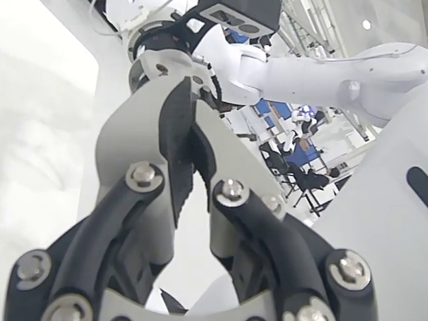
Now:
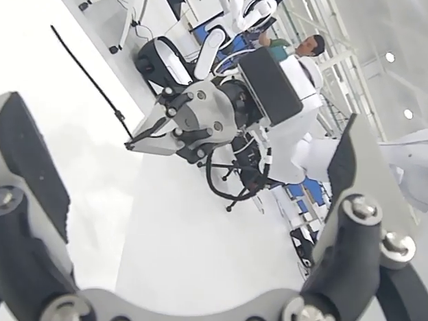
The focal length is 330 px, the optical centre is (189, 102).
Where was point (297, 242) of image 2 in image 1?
[265, 154]
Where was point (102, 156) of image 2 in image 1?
[45, 107]
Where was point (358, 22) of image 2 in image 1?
out of view
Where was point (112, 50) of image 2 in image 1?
out of view
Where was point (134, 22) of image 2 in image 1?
out of view
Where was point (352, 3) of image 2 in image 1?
out of view
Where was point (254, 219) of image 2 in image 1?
hidden
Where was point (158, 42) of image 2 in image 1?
out of view
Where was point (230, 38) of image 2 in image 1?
out of view
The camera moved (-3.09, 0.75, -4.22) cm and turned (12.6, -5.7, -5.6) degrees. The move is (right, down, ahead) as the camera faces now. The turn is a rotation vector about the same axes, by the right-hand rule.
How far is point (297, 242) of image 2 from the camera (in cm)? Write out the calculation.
Same point in image 1: (265, 154)
Lens distortion: small
Corrected for the turn = (265, 154) rotated by (-12.6, 5.7, 5.6) degrees = (297, 245)
Shift in y = 245 − 242 = 3 px, too small to triangulate
Estimated depth ≈ 531.7 cm
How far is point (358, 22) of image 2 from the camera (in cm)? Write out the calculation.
Same point in image 1: out of view, so can't triangulate
Estimated depth ≈ 551.8 cm
